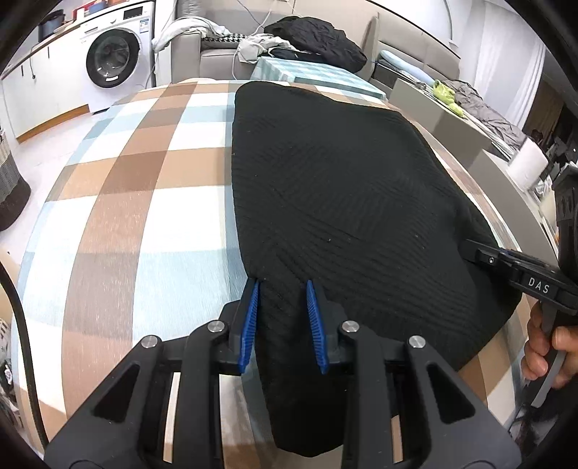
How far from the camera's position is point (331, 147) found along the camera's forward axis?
0.20 meters

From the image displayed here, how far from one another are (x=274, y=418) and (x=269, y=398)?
0.01 m

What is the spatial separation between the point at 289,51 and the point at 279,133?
1.48 meters

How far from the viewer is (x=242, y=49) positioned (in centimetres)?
111.4

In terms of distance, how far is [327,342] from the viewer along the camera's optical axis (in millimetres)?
69

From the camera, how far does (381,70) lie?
6.746ft

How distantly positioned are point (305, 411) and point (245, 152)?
194 millimetres

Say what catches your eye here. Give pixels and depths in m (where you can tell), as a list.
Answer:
- washing machine (116, 54)
- black knitted garment (343, 202): 0.163 m
- sofa (224, 62): 1.163 m

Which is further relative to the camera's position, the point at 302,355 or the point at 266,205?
the point at 266,205

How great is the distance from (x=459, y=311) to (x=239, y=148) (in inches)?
9.04

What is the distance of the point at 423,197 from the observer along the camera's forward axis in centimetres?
18.5

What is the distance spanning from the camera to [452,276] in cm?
14.0

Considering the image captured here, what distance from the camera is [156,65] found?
1125 millimetres

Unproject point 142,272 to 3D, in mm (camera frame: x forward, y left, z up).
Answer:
(131, 99, -31)

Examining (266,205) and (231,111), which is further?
(231,111)

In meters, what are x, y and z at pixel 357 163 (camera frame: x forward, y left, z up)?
(0.196, -0.068, 0.060)

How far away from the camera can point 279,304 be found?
113 mm

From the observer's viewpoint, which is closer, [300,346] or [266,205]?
[300,346]
